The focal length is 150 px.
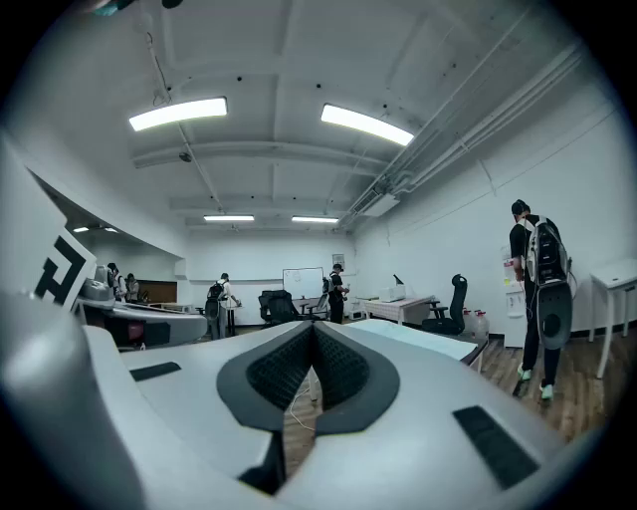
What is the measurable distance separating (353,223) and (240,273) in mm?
3960

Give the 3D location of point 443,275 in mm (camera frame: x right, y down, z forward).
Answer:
(2311, 450, 2179)

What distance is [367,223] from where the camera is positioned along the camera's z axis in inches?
180.63

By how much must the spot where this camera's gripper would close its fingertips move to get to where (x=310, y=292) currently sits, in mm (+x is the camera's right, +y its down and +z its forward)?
(-103, 1140, 4054)

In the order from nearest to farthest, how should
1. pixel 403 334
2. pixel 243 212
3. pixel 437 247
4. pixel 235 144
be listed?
pixel 403 334, pixel 235 144, pixel 437 247, pixel 243 212

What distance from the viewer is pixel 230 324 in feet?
10.881

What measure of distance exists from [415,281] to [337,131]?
3.228m

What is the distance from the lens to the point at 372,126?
4.377 ft

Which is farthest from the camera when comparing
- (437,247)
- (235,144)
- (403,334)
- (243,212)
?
(243,212)

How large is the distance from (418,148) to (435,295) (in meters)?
2.645

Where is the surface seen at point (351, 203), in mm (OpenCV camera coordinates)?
(1085, -1331, 4125)

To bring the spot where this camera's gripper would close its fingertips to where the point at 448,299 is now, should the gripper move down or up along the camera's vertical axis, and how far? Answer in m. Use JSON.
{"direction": "down", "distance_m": 0.801}

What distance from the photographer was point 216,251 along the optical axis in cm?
414.5

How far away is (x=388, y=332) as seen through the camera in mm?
1022

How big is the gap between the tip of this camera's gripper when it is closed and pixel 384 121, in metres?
2.052

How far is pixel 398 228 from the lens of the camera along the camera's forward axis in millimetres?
3333

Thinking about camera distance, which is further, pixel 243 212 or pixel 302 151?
pixel 243 212

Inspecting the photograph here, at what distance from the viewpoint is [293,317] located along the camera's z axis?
9.155 feet

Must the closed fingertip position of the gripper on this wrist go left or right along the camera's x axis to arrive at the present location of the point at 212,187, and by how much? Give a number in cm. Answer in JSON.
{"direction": "left", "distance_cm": 209.9}

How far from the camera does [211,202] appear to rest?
329.8cm

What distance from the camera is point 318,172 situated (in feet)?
9.642

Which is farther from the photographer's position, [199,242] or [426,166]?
[199,242]

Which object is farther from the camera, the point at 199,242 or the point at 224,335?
the point at 199,242

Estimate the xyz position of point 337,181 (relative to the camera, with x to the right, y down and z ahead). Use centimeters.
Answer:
(54.7, -155.9, 322.9)

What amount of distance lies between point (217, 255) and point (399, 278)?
506.7 centimetres

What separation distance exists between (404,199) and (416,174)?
1.002m

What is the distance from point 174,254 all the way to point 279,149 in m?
3.855
